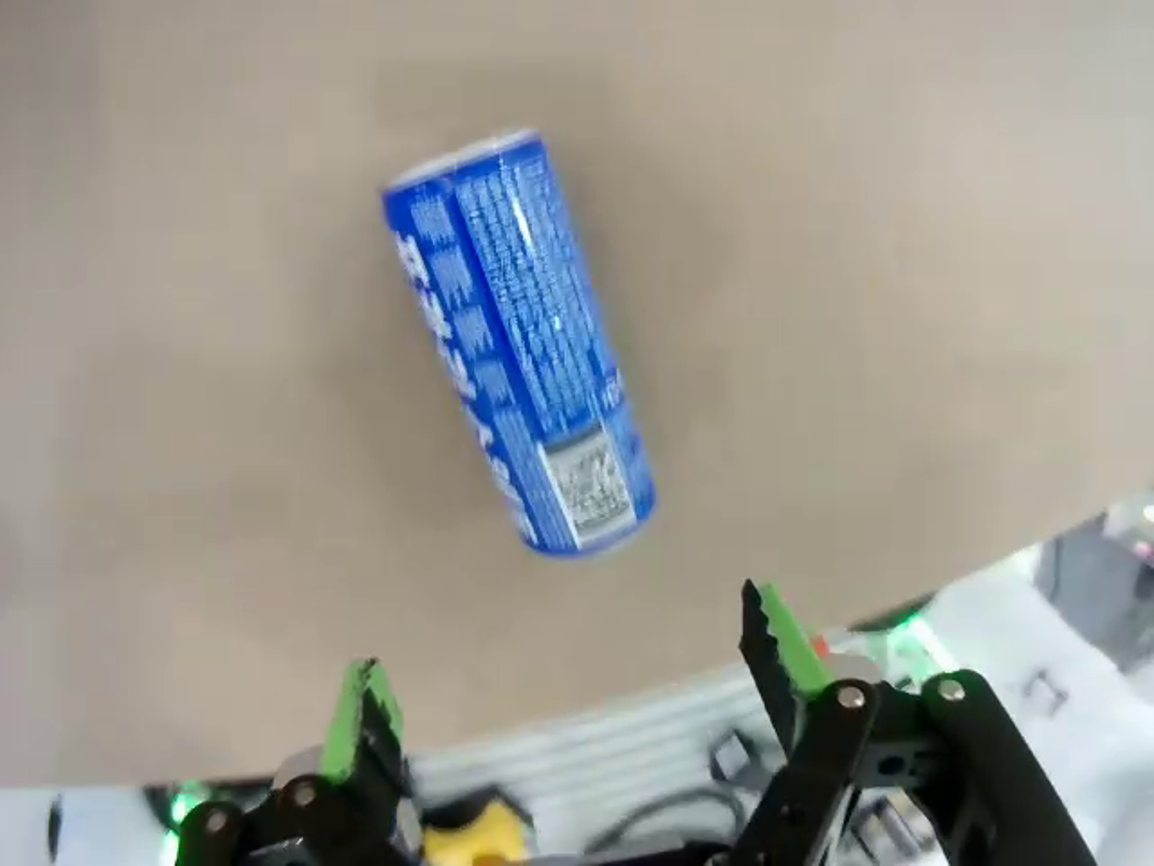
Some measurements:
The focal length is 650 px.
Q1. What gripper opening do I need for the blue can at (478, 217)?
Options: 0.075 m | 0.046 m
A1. 0.046 m

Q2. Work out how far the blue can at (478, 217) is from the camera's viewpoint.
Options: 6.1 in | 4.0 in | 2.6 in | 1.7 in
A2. 6.1 in

